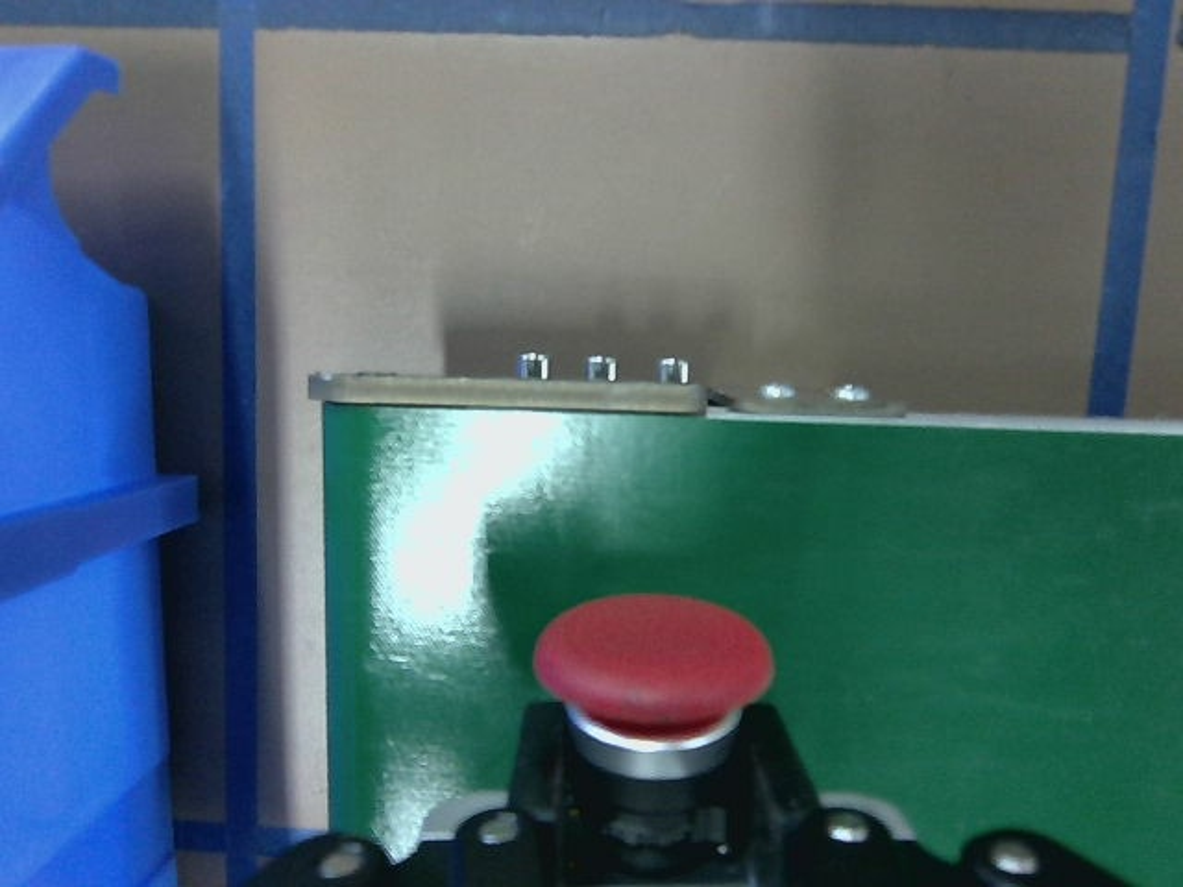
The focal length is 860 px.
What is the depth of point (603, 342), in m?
0.237
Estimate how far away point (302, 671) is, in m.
0.255
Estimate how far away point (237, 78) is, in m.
0.234
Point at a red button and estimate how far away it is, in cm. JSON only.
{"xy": [658, 666], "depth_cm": 14.3}
